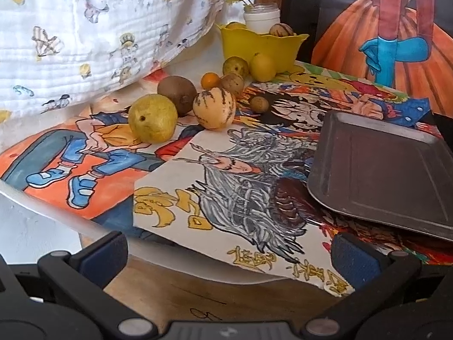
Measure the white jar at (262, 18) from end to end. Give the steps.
Real span ≈ 7.7 cm
Opposite edges: (244, 19), (280, 18)
Span in the image = √((280 − 244)² + (19 − 18)²) = 36 px
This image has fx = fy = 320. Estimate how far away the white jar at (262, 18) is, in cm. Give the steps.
Distance from the camera = focal length × real span ÷ span in the image = 320 × 7.7 ÷ 36 = 68.4 cm
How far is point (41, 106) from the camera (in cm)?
27.3
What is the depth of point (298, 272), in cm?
17.8
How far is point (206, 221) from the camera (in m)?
0.216
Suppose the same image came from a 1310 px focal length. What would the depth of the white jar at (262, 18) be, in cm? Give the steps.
Distance from the camera = focal length × real span ÷ span in the image = 1310 × 7.7 ÷ 36 = 280.2 cm
